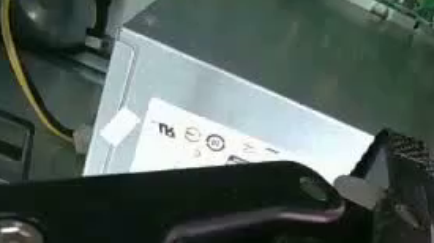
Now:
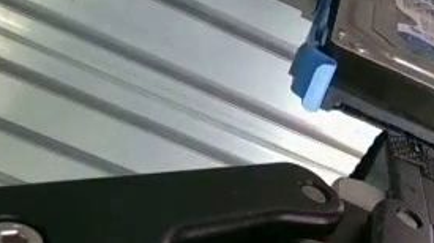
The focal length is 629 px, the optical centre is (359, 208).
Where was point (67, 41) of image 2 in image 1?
out of view
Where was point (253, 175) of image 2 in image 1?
on the gripper
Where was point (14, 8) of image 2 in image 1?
out of view
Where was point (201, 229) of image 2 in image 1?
on the gripper
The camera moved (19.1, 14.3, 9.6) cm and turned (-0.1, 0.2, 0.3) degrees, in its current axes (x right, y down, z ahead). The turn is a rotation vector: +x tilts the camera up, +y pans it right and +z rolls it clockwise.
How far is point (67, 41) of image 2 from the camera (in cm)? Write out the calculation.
Match in image 1: out of view, so can't triangulate
Depth ≈ 35.4 cm
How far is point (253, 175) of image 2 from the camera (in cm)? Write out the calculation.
Match in image 1: it moves with the camera, so can't triangulate
Depth ≈ 10.7 cm
